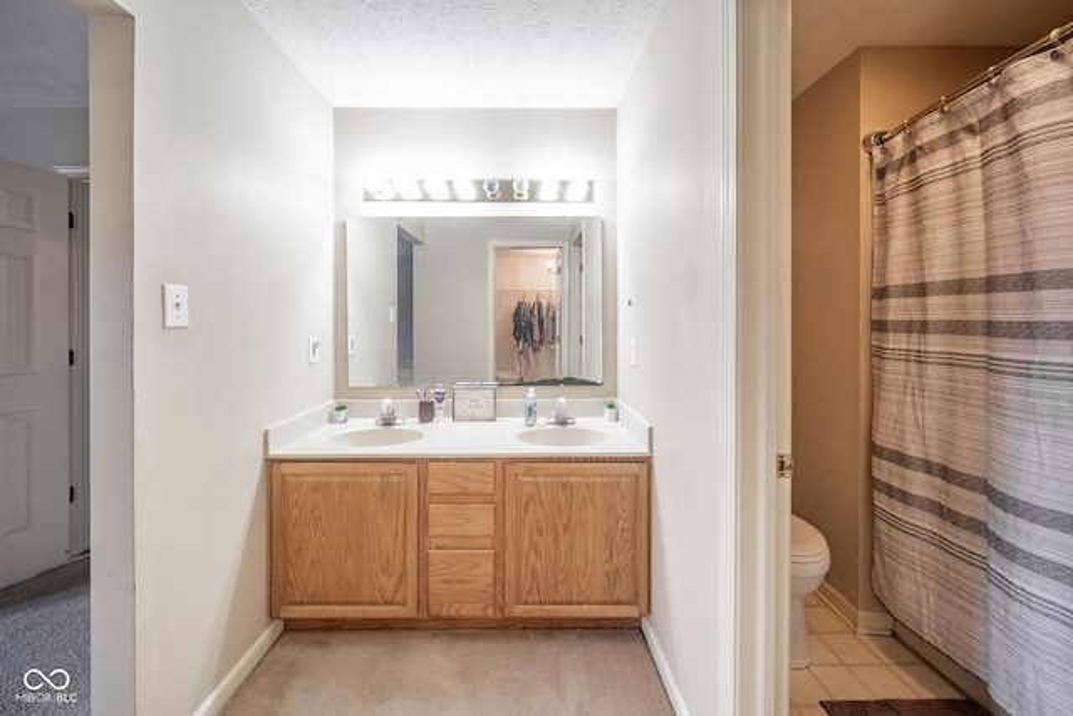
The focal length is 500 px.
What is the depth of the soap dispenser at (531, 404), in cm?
243.6
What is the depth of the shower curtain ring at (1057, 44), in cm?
130.6
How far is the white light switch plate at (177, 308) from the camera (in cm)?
137.9
